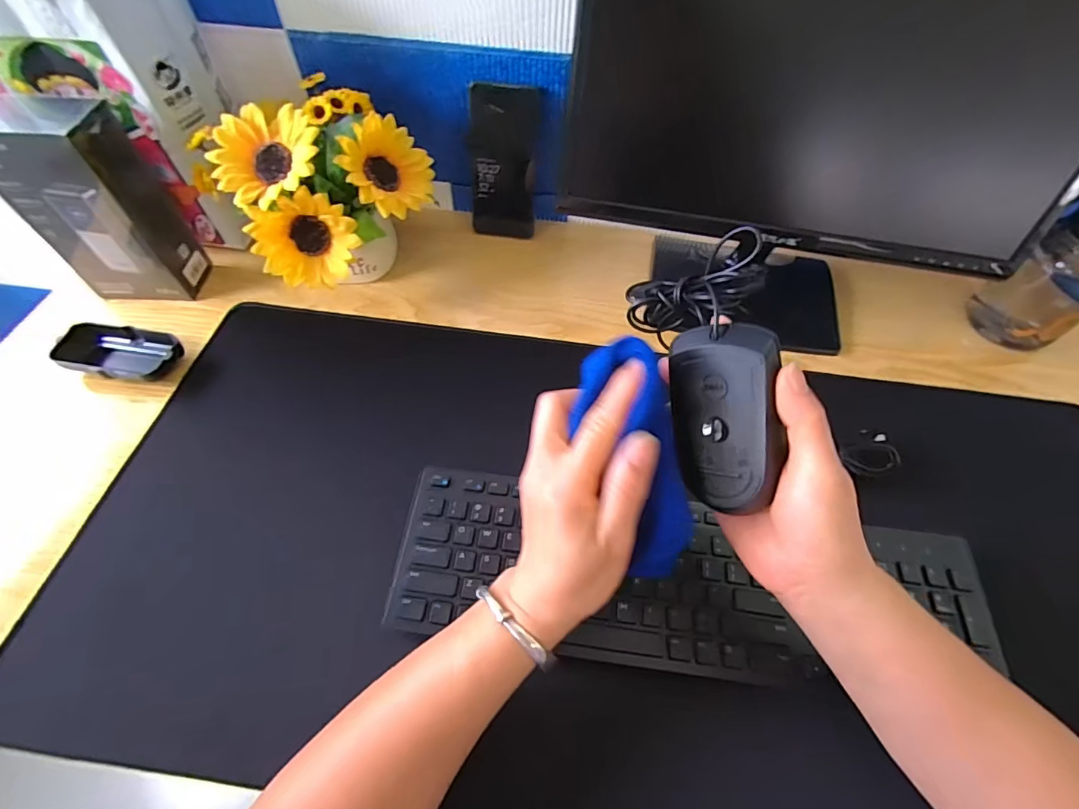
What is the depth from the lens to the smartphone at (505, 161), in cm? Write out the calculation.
Opposite edges: (504, 84), (501, 236)
Physical size across the line of sight ≈ 17.6 cm
Size in pixels = √((504 − 501)² + (236 − 84)²) = 152 px
Focal length ≈ 490 px
Depth = focal length × physical size / size in pixels = 490 × 17.6 / 152 = 56.7 cm
